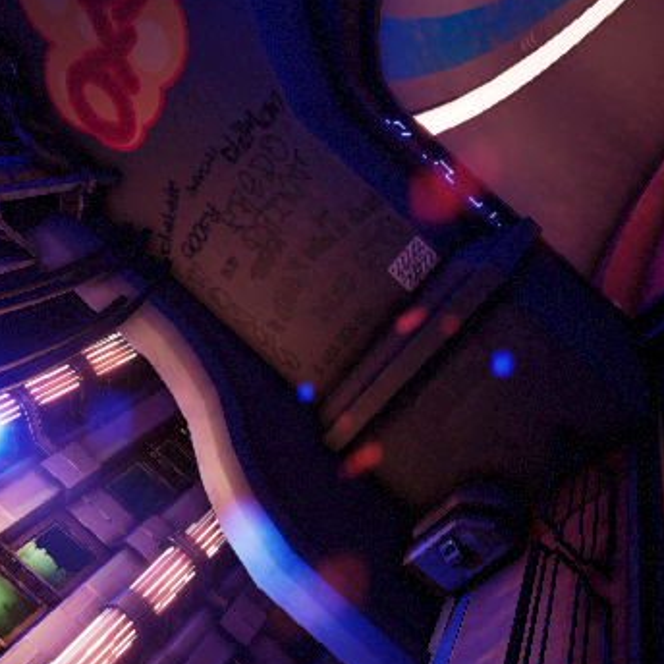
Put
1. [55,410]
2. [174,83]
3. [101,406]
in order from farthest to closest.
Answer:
[101,406] > [55,410] > [174,83]

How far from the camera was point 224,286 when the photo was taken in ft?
44.6

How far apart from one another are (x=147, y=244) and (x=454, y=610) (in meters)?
9.89

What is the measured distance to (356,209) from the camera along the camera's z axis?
1176cm

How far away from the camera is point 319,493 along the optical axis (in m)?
11.8

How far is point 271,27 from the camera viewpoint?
1184 centimetres

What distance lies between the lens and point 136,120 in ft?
43.2

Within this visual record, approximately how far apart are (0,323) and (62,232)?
13.6 feet

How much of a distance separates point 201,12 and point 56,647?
37.1ft

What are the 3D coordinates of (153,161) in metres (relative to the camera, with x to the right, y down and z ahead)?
(-3.55, -3.40, 13.31)

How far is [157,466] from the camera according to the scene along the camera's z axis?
48.3 feet

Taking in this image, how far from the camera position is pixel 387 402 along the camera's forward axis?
11996 mm

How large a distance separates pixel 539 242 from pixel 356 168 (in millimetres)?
5849

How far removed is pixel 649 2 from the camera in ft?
102

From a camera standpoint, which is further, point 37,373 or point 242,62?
point 242,62

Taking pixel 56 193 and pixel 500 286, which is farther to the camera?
pixel 56 193

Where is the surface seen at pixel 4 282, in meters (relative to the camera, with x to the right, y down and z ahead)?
(-7.65, -1.07, 15.59)

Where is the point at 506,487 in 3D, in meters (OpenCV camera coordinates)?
(3.31, 2.95, 11.14)

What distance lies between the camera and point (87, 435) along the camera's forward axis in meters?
14.1

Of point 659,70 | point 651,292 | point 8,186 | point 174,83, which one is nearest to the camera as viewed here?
point 8,186

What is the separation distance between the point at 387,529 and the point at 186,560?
403 cm

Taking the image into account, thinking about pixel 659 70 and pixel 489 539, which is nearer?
pixel 489 539

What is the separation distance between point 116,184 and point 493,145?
488 inches
